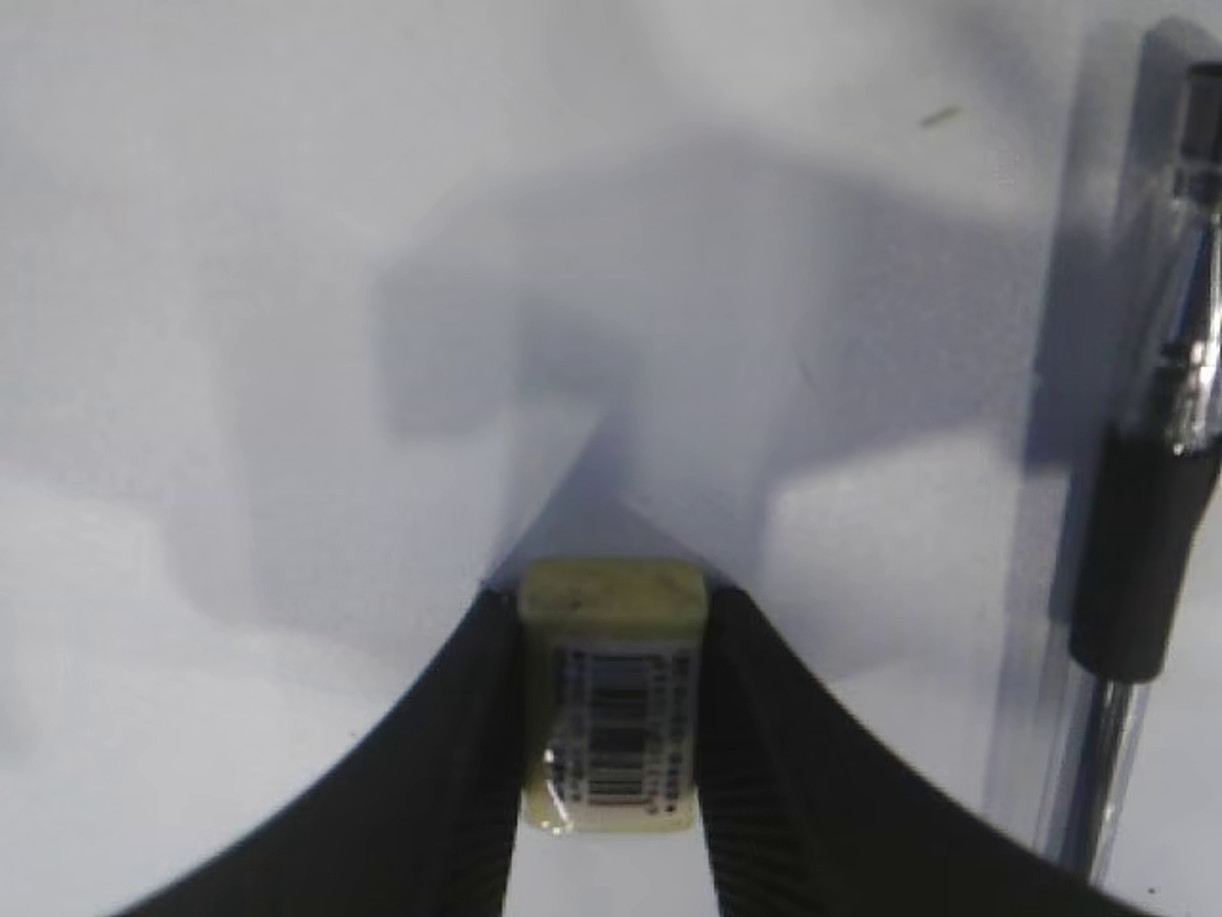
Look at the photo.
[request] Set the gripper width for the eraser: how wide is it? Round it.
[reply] About 0.02 meters, judging by the image.
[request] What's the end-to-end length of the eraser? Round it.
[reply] About 0.03 meters, I think.
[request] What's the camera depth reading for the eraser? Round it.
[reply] 0.11 meters, roughly.
